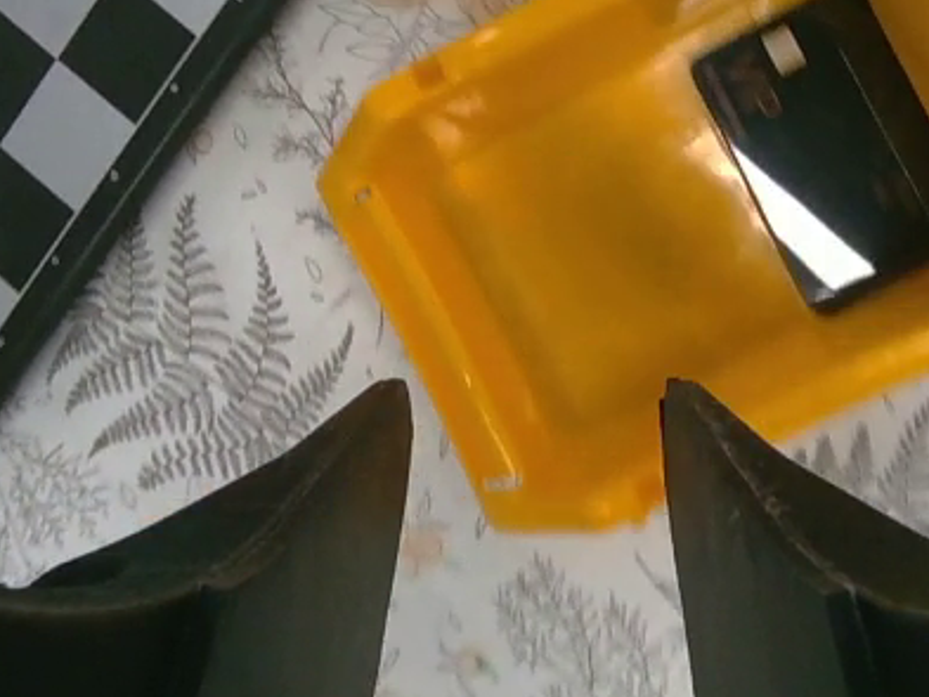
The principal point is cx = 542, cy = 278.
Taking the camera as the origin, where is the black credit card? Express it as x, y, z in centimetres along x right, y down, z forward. (9.4, -2.6, 27.4)
